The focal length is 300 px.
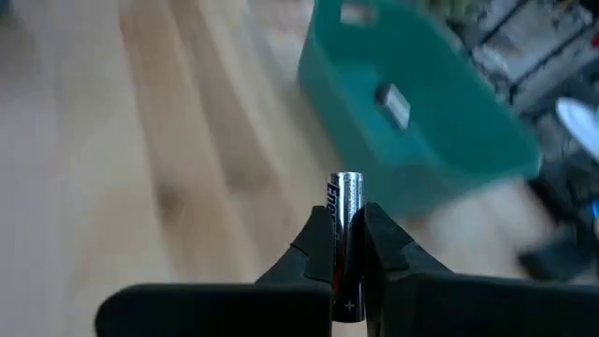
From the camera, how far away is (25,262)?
13.7 centimetres

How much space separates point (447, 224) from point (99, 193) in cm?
26.7

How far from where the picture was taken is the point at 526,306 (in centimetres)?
3.4

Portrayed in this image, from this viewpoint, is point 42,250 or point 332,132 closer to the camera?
point 42,250

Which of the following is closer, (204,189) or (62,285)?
(62,285)

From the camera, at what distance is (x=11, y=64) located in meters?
0.186

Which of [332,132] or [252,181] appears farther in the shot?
[332,132]

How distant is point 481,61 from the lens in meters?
2.689

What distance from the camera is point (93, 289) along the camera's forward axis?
142mm

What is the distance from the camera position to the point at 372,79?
1.142ft

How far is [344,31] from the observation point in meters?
0.301

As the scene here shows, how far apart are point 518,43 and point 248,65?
3887 mm

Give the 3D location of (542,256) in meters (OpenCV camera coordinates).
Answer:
(0.214, 0.078, 0.270)

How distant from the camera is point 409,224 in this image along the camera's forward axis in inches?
9.88

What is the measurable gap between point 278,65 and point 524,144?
0.225 metres

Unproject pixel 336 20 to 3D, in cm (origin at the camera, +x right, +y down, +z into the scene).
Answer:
(3.1, -14.1, 28.5)

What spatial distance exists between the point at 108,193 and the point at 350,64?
0.267 meters

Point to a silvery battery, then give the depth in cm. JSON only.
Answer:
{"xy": [345, 200], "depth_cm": 9.7}
